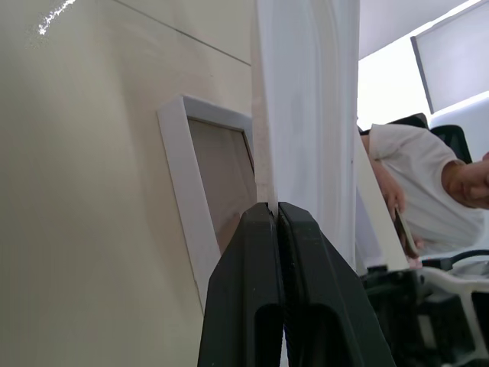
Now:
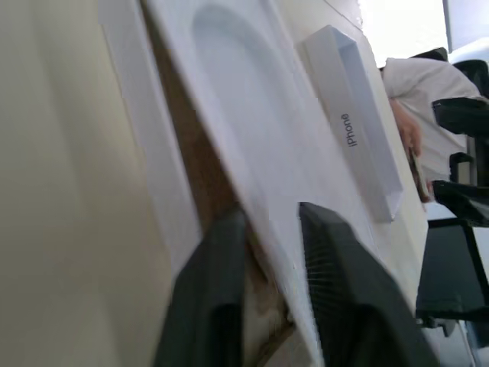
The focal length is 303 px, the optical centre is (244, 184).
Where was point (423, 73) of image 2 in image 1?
[404, 138]
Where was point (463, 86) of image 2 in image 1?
[441, 149]
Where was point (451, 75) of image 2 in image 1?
[429, 140]
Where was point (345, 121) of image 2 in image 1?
hidden
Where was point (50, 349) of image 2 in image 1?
out of view
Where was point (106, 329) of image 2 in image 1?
out of view
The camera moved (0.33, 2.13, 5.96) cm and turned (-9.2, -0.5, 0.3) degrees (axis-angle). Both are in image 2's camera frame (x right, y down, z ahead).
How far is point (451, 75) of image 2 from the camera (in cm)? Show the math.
In image 1: (429, 140)
Lens distortion: small
With the camera's turn undone = (429, 140) rotated by (9.2, 0.5, -0.3) degrees = (439, 87)
Parallax in x = 439 - 451 = -12 px
Pixels from centre = 439 - 244 = 195 px
Depth = (focal length * move right - pixels from centre * move ahead) / parallax = (303 * 0.33 - 195 * 5.96) / (-12) = (99.99 - 1162.2) / (-12) = -1062.21 / (-12) = 88.5 cm
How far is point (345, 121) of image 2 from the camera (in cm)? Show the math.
In image 1: hidden, so can't triangulate
Depth by eye: about 27.3 cm
